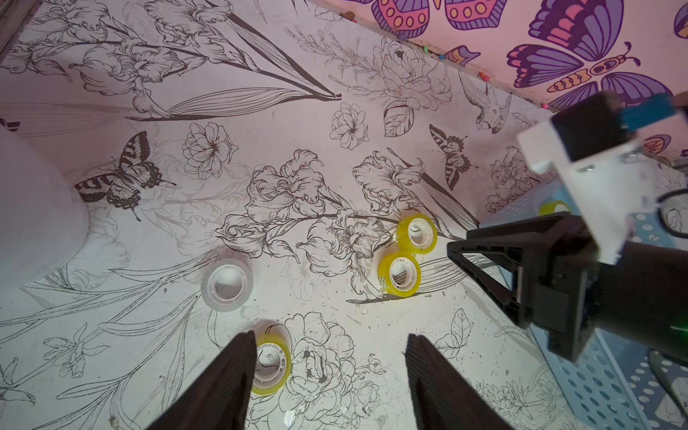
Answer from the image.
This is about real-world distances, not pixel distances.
1. Please compute the straight-line distance between point (x=481, y=114) and point (x=491, y=100). No need to be exact.
39 millimetres
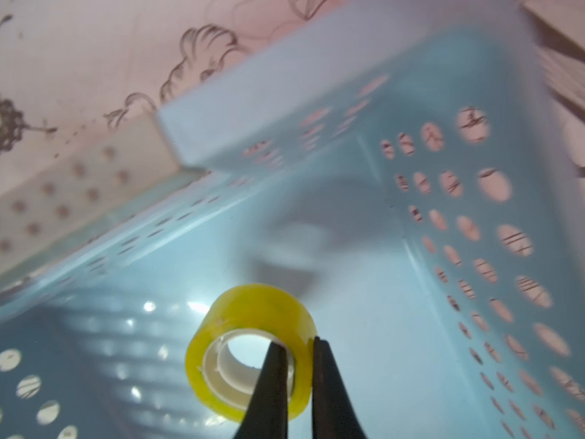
2. Please compute the straight-line distance between point (x=86, y=346) and point (x=61, y=396). No need to be exact.
21 millimetres
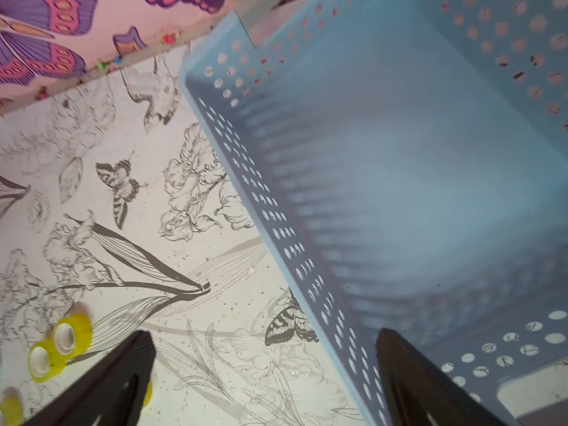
3. Please compute the straight-line distance between point (x=429, y=88) and point (x=431, y=319). No need to be exact.
182 millimetres
